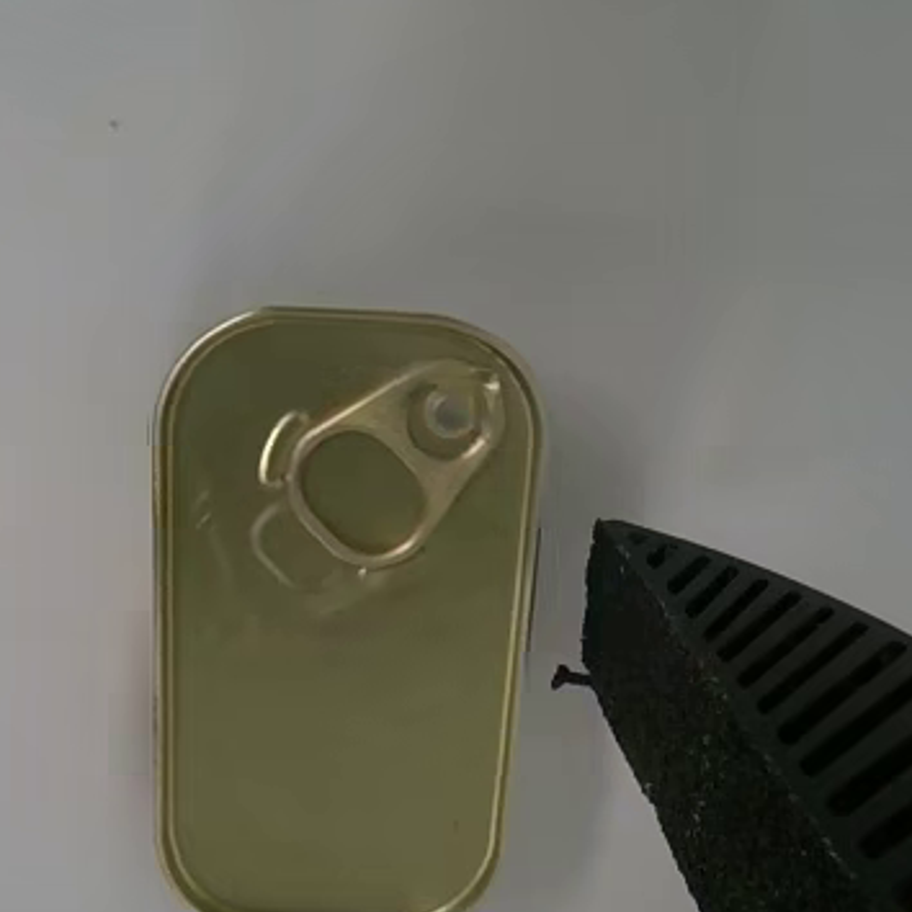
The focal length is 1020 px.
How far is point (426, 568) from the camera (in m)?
0.158
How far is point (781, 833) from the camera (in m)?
0.078
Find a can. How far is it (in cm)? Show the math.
Location: (346, 454)
Endpoints: (158, 623), (526, 623)
Span in the image = 526 - 158 = 368 px
Physical span ≈ 5.8 cm
Distance = focal length × physical span / span in the image = 1020 × 5.8 / 368 = 16.1 cm
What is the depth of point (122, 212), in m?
0.192
